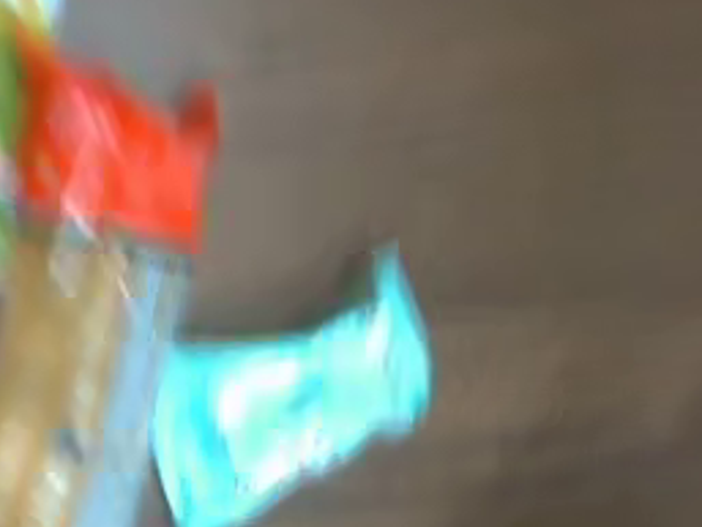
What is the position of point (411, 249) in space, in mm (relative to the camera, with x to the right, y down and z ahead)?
(23, -5, 393)

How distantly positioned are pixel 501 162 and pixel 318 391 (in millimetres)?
137

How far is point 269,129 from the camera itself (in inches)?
14.00

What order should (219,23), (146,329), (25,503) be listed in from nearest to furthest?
(25,503) → (146,329) → (219,23)

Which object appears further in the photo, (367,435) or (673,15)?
(673,15)

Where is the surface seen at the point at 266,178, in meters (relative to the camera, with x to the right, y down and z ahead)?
(-0.035, -0.034, 0.357)

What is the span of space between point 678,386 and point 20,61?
1.150 ft

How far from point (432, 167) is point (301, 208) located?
62 mm

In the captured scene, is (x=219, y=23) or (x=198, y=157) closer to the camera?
(x=198, y=157)

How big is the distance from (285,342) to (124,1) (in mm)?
149

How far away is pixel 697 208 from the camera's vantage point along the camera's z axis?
0.465 metres

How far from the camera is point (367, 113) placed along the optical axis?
37.6cm

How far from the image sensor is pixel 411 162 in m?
0.388

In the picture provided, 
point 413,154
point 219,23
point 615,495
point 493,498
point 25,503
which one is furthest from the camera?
point 615,495

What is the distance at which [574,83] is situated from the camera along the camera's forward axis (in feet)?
1.388

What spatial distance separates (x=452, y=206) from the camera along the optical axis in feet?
1.313

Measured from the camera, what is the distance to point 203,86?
1.118 feet

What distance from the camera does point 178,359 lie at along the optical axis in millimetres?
325

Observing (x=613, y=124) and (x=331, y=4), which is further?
(x=613, y=124)

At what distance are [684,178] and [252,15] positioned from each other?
227 mm

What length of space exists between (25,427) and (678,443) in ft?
1.105

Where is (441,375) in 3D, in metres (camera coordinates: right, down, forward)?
(0.038, 0.050, 0.408)

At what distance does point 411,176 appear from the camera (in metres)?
0.389
